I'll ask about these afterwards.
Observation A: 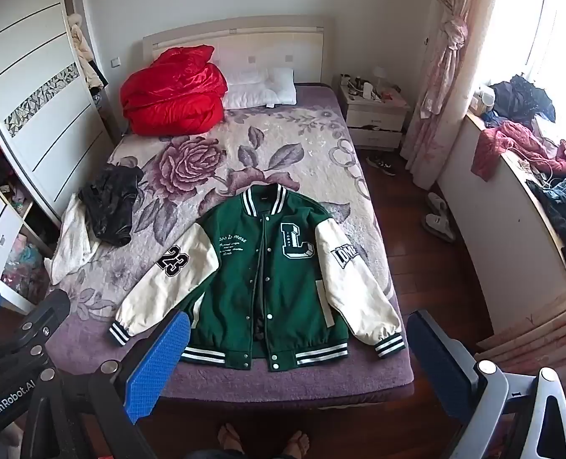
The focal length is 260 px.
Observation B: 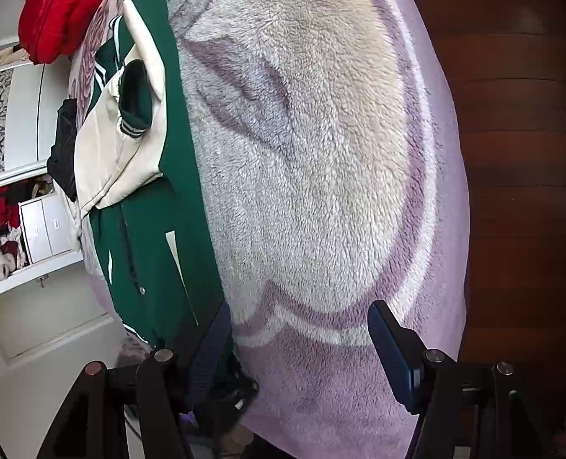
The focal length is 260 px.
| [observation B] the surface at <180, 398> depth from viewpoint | 0.059 m |
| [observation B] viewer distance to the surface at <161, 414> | 0.046 m |
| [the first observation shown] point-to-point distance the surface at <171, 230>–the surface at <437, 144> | 1.597 m |
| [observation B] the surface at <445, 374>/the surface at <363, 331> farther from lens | the surface at <363, 331> |
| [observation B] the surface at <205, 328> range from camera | 0.086 m |
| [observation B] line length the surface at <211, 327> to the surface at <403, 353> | 0.070 m |
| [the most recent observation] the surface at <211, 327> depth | 0.088 m |
